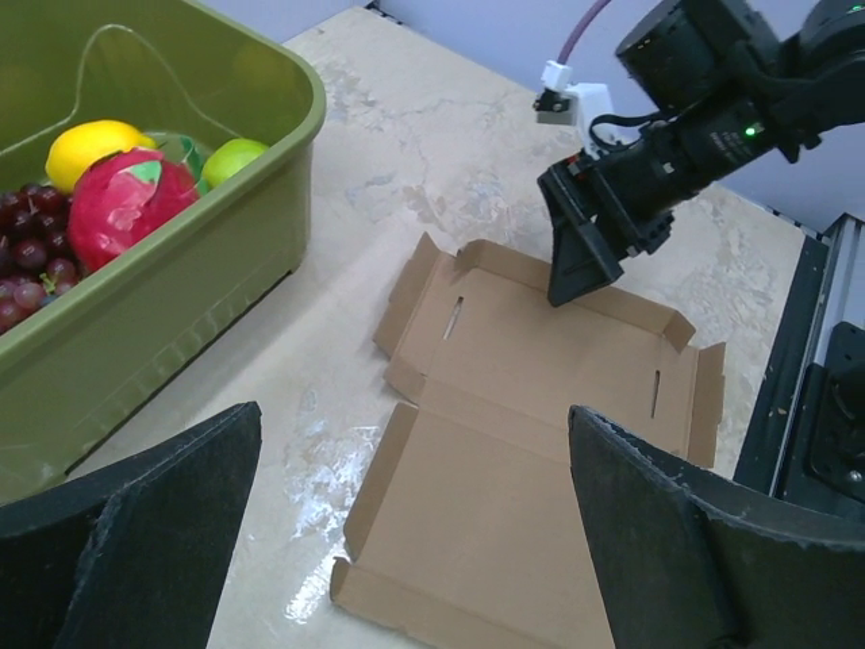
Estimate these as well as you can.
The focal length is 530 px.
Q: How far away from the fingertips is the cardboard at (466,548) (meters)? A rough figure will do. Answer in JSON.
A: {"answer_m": 0.27}
